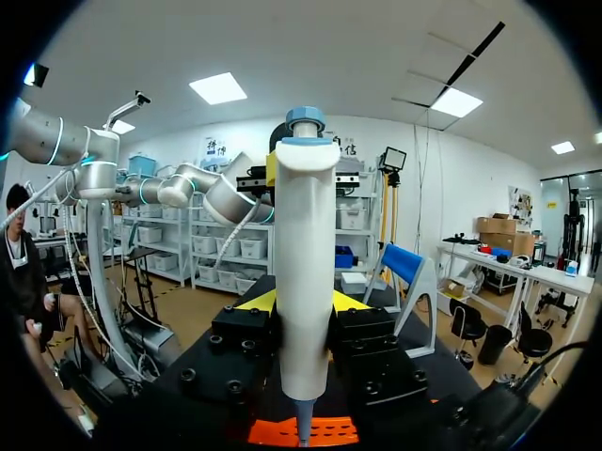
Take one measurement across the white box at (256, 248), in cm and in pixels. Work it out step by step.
Physical span ≈ 31.5 cm
Endpoints: (240, 248), (266, 249)
Span in the image = sqrt((266 - 240)^2 + (249 - 248)^2) = 26 px
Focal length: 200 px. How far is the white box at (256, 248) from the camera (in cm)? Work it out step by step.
Depth = focal length * physical span / span in the image = 200 * 31.5 / 26 = 242.3 cm
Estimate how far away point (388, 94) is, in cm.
195.4
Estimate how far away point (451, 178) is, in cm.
253.4
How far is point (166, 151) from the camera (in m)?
2.95
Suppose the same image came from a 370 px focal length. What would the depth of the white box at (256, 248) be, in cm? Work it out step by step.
Depth = focal length * physical span / span in the image = 370 * 31.5 / 26 = 448.3 cm
